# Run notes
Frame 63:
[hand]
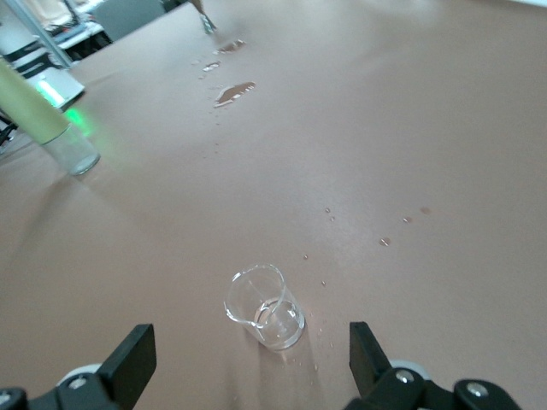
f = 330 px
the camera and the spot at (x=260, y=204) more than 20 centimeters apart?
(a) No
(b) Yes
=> b
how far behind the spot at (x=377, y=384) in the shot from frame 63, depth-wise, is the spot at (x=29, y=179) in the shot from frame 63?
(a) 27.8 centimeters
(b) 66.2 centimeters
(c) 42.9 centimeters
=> b
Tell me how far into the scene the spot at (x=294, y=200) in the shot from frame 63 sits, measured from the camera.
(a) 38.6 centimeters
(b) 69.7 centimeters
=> a
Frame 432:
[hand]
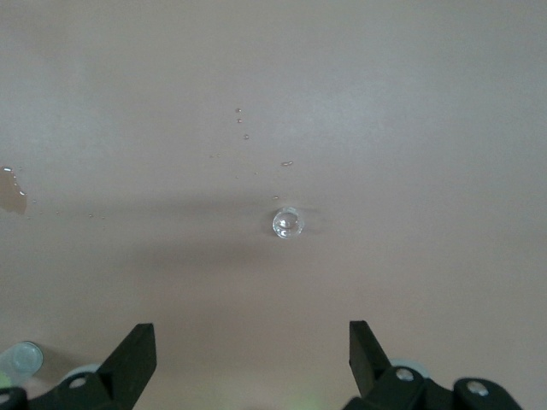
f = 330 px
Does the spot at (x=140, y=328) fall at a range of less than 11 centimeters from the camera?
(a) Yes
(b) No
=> b
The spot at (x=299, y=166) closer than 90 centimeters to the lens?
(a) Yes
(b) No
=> a
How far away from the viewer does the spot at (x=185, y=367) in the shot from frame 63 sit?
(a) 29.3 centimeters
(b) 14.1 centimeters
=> a
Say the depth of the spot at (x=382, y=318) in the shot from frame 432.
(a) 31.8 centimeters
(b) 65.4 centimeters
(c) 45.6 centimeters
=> b
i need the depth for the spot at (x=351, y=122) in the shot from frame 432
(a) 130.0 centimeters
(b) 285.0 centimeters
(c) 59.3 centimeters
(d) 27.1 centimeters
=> c
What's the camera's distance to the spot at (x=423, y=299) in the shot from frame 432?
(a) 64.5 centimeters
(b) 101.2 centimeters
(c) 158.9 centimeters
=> a
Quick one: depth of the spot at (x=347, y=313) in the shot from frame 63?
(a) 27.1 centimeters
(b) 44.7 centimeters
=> a
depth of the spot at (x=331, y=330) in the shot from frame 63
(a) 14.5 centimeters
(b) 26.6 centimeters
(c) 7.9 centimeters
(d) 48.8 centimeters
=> b
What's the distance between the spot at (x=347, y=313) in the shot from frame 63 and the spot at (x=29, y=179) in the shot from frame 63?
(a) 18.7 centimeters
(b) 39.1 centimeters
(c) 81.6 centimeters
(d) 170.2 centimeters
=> c
